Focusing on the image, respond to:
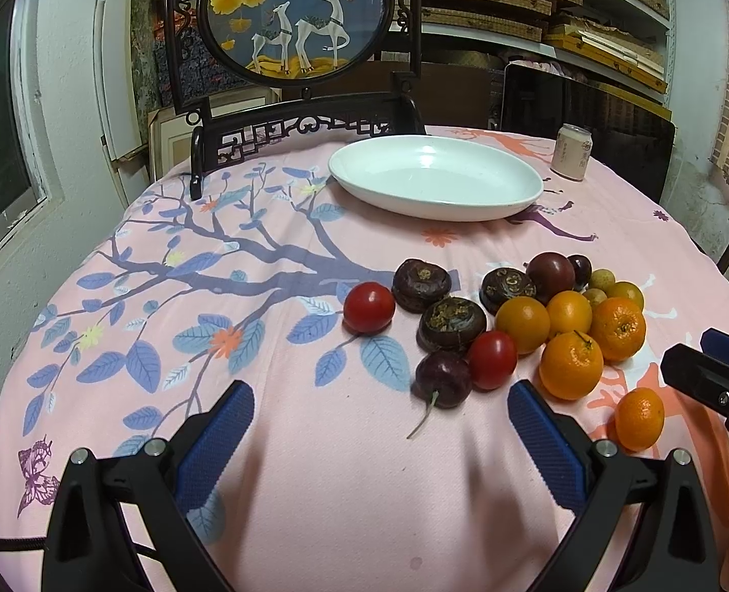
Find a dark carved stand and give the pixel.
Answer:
(298, 21)

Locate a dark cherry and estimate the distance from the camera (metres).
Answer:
[442, 378], 0.149 metres

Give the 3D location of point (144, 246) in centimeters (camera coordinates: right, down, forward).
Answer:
(-25.5, -5.5, 29.2)

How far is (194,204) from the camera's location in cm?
35.9

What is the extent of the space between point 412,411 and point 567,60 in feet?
4.903

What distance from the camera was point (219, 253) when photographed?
0.880 feet

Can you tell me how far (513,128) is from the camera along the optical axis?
989mm

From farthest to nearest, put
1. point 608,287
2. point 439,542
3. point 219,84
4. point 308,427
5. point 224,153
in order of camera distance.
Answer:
point 219,84
point 224,153
point 608,287
point 308,427
point 439,542

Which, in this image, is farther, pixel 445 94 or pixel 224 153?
pixel 445 94

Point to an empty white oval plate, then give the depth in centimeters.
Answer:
(434, 185), 34.9 centimeters

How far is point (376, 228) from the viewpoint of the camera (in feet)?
0.937

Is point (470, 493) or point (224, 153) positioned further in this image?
point (224, 153)

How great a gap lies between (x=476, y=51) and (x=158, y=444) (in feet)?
4.737

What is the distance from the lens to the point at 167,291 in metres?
0.231

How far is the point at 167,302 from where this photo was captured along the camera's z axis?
22.1cm

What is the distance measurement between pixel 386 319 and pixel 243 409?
0.107m

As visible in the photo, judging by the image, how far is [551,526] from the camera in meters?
0.100

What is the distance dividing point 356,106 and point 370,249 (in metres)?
0.332

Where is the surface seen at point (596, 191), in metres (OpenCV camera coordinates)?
(0.372, -0.168, 0.381)

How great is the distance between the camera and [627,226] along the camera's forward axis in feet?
1.001
